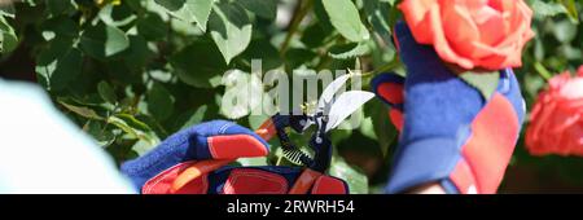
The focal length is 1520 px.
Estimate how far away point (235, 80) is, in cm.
158.6
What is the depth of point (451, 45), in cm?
111.1
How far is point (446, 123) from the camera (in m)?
1.08
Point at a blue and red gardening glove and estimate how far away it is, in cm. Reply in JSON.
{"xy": [213, 167], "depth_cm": 124.4}
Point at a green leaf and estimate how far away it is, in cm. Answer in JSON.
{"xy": [198, 64], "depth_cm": 162.6}
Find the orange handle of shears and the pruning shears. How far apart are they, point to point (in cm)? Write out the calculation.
Orange handle of shears: pixel (217, 163), depth ≈ 124.7 cm
Pruning shears: pixel (302, 123), depth ≈ 125.0 cm
Offset in the image plane ≈ 7.8 cm
Depth offset = 125.0 - 124.7 = 0.3 cm
Total distance = sqrt(offset in the image plane^2 + depth offset^2) = sqrt(7.8^2 + 0.3^2) = 7.8 cm
